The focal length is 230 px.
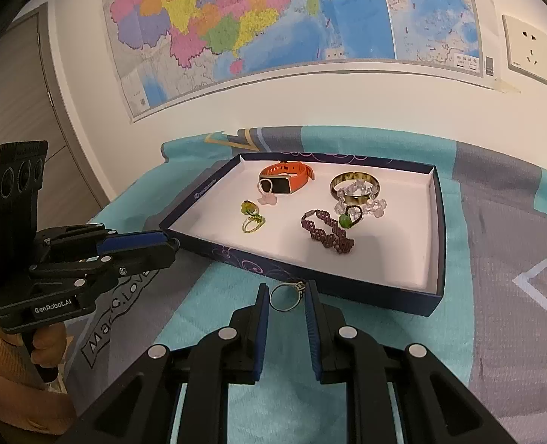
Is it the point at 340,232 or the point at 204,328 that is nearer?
the point at 204,328

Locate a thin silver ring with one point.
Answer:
[277,300]

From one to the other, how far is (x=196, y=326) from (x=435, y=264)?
212 mm

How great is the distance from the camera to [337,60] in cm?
27.6

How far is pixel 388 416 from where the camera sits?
1.47 inches

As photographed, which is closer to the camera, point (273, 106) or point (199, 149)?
point (273, 106)

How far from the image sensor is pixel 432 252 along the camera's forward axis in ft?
0.558

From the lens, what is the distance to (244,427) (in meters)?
0.107

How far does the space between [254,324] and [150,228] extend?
29.5cm

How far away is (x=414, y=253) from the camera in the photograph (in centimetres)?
18.0

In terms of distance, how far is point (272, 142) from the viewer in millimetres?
410

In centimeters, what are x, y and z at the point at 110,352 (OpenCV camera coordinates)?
(-17.3, 13.2, 16.7)

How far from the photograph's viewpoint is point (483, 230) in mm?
170

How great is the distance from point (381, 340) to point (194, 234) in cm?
23.8

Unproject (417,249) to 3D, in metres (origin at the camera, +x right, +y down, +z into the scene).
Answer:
(0.133, 0.024, 0.182)

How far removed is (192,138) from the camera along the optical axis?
20.47 inches

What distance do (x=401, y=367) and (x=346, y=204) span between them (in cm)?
20.4
